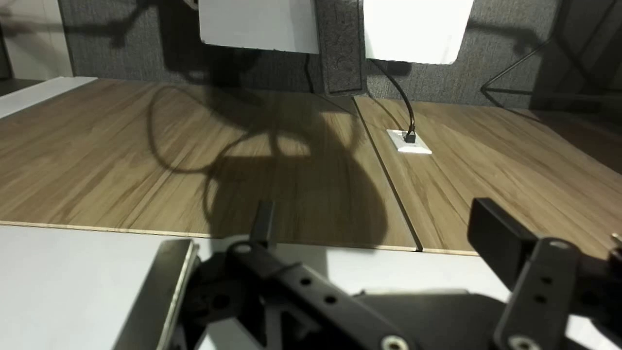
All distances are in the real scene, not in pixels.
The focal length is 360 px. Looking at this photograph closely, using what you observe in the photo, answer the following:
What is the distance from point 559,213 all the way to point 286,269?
0.749 meters

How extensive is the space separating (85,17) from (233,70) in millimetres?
500

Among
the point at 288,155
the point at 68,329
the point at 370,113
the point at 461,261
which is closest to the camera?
the point at 68,329

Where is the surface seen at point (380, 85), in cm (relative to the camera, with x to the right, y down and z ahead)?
(25.6, -32.9, 130.3)

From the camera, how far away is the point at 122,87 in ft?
3.741

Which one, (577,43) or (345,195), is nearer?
(345,195)

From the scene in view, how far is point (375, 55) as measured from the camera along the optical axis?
40.9 centimetres

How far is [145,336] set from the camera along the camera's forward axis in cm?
7.7

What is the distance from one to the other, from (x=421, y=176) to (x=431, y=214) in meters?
0.155

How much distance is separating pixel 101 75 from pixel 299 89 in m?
0.692

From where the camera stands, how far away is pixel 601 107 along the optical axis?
54.64 inches

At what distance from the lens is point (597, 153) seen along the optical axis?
99.8 centimetres

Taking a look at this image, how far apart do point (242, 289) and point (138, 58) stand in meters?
1.317

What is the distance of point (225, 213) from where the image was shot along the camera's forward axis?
56.9cm

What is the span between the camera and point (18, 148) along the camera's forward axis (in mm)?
703

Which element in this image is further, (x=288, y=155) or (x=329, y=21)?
(x=288, y=155)

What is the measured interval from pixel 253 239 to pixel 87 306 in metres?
0.375

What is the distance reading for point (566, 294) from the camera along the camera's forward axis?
88 millimetres

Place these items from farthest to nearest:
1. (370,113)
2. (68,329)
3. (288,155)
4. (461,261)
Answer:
1. (370,113)
2. (288,155)
3. (461,261)
4. (68,329)

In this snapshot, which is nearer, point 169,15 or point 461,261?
point 461,261

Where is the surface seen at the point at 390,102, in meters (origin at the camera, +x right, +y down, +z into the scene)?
(0.288, -0.259, 1.274)

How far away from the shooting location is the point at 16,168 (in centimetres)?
63.1

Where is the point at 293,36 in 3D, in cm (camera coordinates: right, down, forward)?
(-1.9, -15.6, 40.1)
